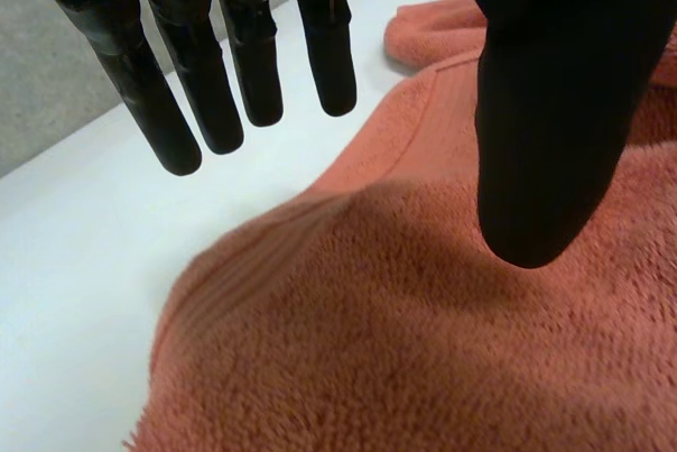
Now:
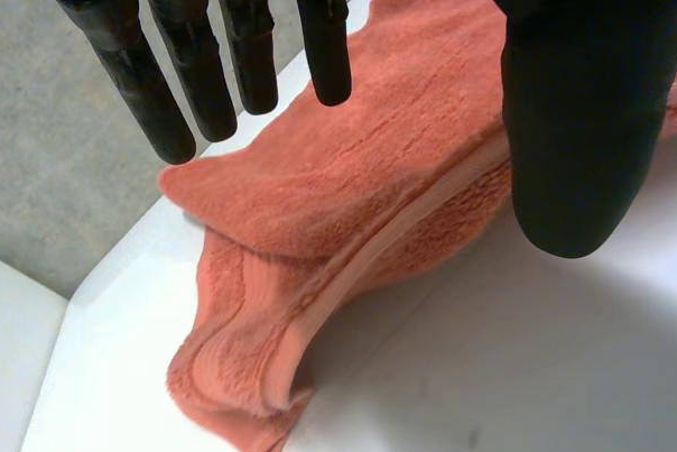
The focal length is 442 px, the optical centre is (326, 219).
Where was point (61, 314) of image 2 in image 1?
out of view
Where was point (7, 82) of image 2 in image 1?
out of view
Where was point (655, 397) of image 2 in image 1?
out of view
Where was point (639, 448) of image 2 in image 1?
out of view
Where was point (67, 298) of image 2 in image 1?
out of view
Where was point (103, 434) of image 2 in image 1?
out of view
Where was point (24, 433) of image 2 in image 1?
out of view
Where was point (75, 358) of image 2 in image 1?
out of view
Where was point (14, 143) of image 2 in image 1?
out of view
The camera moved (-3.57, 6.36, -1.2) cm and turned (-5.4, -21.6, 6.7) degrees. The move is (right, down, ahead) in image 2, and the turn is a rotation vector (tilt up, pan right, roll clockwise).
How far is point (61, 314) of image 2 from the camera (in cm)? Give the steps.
Match in image 1: out of view, so can't triangulate
Estimated depth ≈ 59.1 cm
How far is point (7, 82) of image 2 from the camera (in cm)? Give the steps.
Match in image 1: out of view, so can't triangulate
Estimated depth ≈ 54.5 cm
